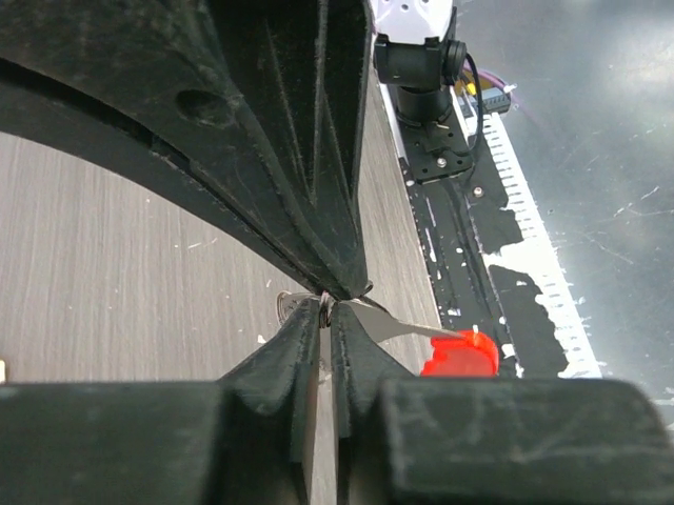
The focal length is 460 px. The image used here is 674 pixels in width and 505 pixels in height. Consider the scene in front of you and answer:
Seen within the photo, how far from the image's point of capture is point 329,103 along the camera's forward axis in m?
0.12

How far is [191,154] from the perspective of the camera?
0.08 metres

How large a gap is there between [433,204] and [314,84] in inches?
17.05

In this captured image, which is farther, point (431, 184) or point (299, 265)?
point (431, 184)

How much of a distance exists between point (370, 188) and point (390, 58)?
148 millimetres

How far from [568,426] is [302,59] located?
8.7cm

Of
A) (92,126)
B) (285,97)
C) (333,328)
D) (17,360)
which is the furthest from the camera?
(17,360)

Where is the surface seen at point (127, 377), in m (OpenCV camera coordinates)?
(-0.236, 0.141, 0.507)

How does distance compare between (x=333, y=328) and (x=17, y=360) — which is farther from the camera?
(x=17, y=360)

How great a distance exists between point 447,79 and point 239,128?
435mm

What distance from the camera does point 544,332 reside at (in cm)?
43.9

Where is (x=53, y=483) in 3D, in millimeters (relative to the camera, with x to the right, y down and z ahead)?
(-19, 16, 30)

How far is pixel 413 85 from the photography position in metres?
0.48

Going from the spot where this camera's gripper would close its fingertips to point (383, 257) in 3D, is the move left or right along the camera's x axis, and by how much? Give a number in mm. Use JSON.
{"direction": "right", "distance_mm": 56}

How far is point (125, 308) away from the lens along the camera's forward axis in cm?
54.3

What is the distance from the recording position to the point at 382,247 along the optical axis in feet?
1.67

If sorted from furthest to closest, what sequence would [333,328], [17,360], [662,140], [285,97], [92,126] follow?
[17,360] → [662,140] → [333,328] → [285,97] → [92,126]

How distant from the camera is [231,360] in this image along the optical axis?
0.49 m

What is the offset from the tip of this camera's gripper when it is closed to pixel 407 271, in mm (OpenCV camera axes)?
(80, 2, 343)

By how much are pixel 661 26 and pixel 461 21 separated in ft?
0.78

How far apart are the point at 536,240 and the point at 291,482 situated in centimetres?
46.9

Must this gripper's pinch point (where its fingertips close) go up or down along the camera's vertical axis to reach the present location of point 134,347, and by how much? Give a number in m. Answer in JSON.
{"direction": "down", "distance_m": 0.091}

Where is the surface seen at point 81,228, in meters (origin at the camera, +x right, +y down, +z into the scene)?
(-0.344, -0.032, 0.605)

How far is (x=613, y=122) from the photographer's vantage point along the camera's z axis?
20.24 inches

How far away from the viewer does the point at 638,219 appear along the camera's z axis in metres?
0.47

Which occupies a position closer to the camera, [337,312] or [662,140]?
[337,312]

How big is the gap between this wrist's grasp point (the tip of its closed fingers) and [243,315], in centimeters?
37.8
